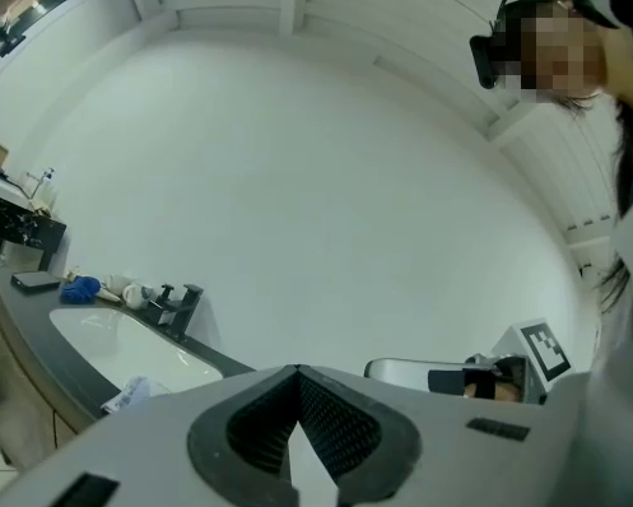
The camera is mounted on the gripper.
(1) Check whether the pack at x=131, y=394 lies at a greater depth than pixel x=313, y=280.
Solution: no
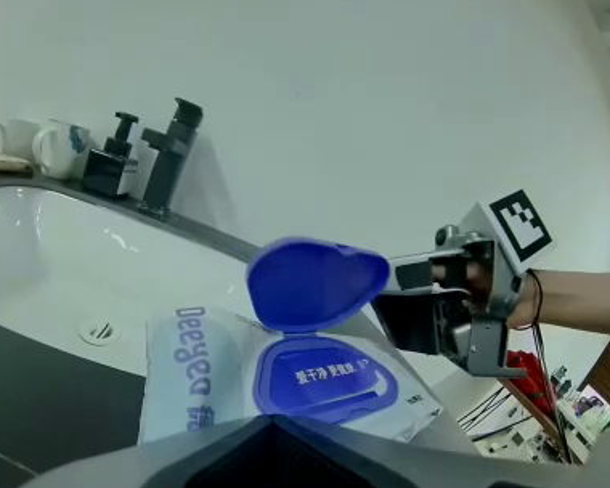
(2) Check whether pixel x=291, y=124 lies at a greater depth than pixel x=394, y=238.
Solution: no
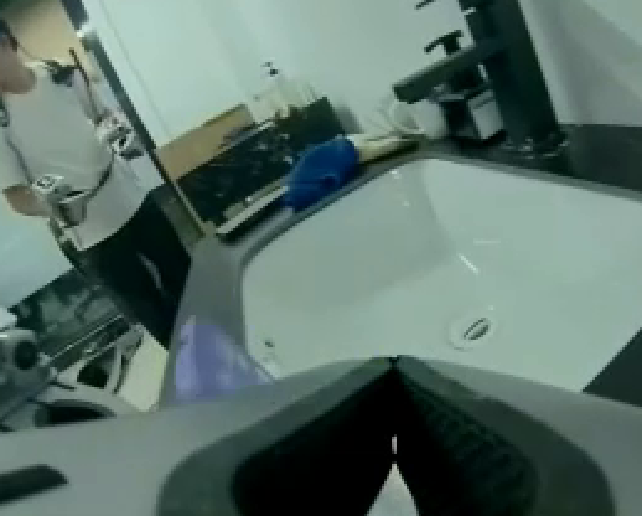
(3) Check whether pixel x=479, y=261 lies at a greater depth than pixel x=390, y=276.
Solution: no
